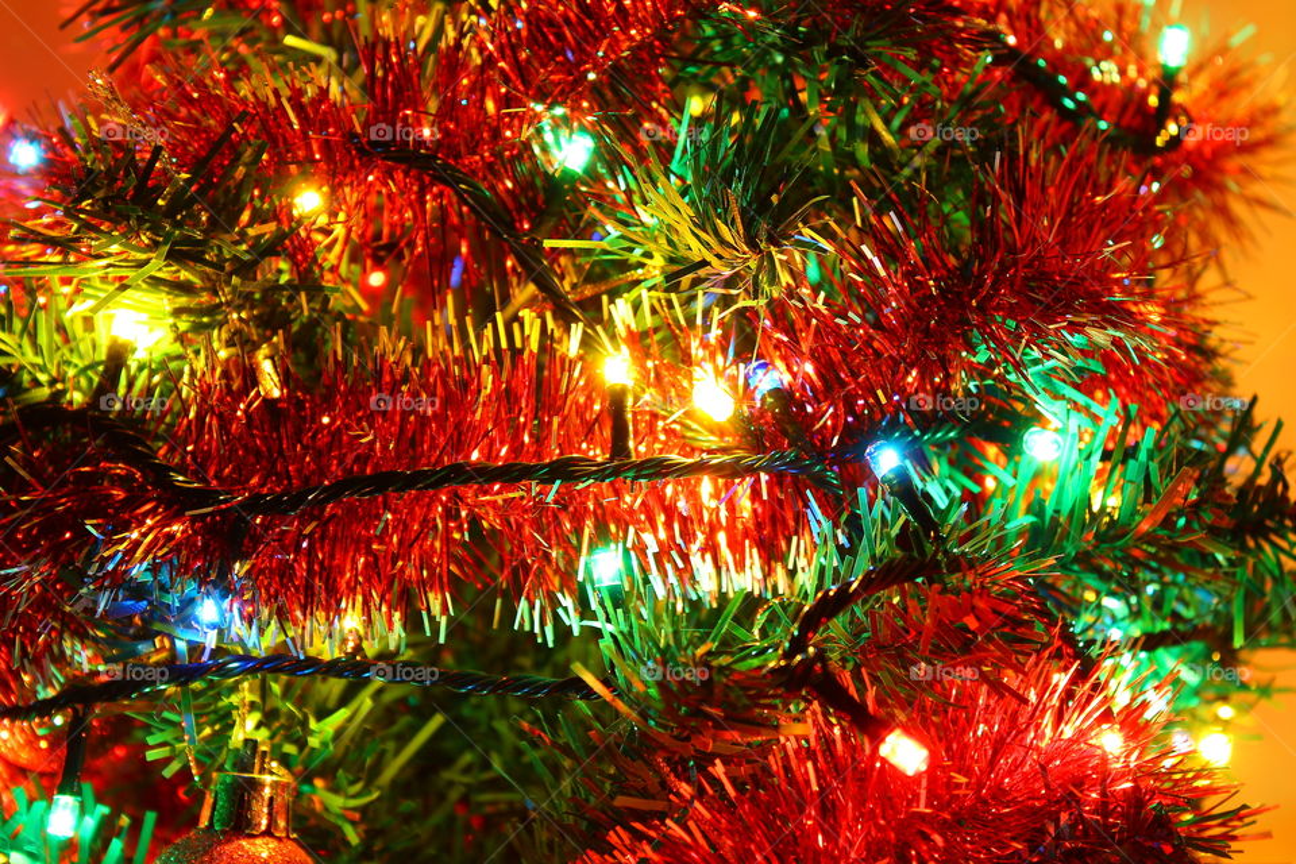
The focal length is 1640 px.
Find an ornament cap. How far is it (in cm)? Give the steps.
Location: (251, 801)
Opposite edges: (203, 813), (296, 790)
Span in the image = √((296 - 203)² + (813 - 790)²) = 96 px
Physical span ≈ 2.1 cm
Distance = focal length · physical span / span in the image = 1640 · 2.1 / 96 = 35.9 cm
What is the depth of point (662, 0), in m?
0.383
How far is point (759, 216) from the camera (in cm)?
33.5
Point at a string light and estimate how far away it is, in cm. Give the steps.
Location: (69, 782)
Opposite edges: (60, 839), (81, 712)
Span in the image = √((81 - 60)² + (839 - 712)²) = 129 px
Physical span ≈ 2.8 cm
Distance = focal length · physical span / span in the image = 1640 · 2.8 / 129 = 35.6 cm
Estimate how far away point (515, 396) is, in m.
0.360
